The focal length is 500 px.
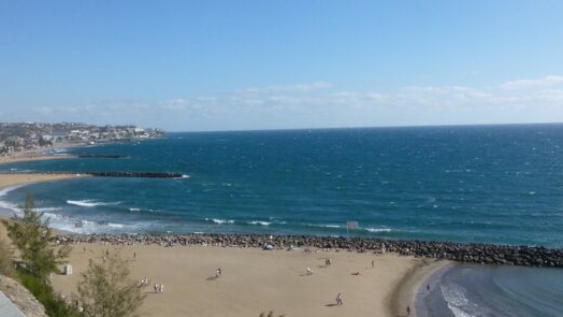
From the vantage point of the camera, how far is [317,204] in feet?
215

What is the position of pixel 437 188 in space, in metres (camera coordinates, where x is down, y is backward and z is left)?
(4.59, -75.91, -23.64)

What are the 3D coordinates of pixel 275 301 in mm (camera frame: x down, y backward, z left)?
(8859, -30909, 366)

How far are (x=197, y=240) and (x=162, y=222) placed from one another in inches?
452

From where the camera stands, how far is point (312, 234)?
50.8 metres

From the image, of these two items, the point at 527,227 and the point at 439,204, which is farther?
the point at 439,204

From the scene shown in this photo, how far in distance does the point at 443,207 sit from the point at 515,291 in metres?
29.7

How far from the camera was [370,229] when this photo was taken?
170ft

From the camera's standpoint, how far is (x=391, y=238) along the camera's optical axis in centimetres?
4852

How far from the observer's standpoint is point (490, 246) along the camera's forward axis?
43613 mm

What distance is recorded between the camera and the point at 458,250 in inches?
1673

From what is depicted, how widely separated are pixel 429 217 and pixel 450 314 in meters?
28.4

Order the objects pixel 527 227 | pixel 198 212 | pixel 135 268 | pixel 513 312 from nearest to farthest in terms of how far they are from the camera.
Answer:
pixel 513 312, pixel 135 268, pixel 527 227, pixel 198 212

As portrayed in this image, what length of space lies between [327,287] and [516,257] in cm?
1699

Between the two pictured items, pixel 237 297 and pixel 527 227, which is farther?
pixel 527 227

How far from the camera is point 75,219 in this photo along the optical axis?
57541 millimetres

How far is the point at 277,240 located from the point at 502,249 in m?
19.6

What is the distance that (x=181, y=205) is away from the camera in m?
66.8

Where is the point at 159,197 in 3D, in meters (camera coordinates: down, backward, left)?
(5.78, -74.10, 18.09)

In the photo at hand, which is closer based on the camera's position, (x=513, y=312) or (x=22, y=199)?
(x=513, y=312)

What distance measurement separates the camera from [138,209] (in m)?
65.1

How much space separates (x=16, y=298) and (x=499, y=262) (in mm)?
37754

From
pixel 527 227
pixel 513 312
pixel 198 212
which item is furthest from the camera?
pixel 198 212
